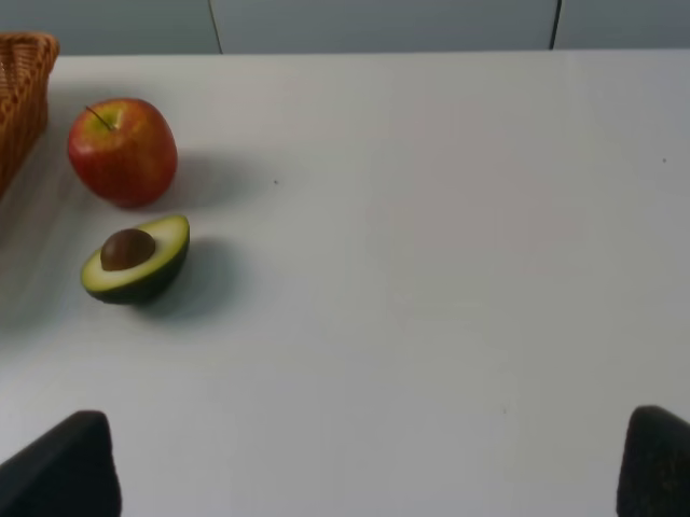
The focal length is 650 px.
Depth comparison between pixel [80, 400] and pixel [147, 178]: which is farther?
pixel [147, 178]
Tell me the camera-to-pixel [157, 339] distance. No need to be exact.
0.44 meters
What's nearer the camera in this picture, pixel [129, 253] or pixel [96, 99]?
pixel [129, 253]
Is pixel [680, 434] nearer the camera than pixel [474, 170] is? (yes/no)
yes
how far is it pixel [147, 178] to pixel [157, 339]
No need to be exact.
0.13 meters
